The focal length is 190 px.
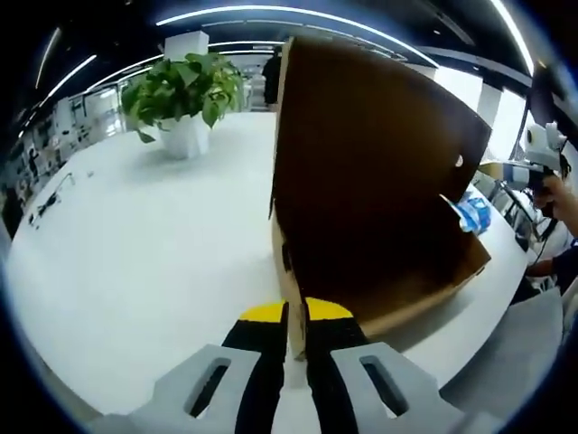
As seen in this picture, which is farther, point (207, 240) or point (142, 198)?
point (142, 198)

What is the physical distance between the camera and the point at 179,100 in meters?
0.316

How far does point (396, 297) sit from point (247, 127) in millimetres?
737

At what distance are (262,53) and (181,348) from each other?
23.138ft

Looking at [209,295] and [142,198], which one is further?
[142,198]

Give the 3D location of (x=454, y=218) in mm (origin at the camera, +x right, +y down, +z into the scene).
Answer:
(258, 5, 232)

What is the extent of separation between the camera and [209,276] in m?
0.221

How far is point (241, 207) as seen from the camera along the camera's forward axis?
0.329m

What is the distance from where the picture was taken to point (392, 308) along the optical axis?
0.658ft

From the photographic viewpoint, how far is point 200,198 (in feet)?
1.104

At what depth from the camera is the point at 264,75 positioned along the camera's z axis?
2.113 metres

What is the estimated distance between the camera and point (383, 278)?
237 mm

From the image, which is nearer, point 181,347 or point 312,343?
point 312,343

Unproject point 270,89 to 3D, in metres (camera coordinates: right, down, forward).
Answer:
(-0.363, -1.781, 2.255)

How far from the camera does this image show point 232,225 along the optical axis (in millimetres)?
294

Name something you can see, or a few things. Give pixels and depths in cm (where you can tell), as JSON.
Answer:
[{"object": "brown cardboard shoe box", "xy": [370, 181]}, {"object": "potted green plant", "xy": [185, 90], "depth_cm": 31.0}, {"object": "white table", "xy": [144, 244], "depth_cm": 23.7}]

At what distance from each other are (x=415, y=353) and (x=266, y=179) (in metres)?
0.413

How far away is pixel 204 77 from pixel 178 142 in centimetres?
19.5
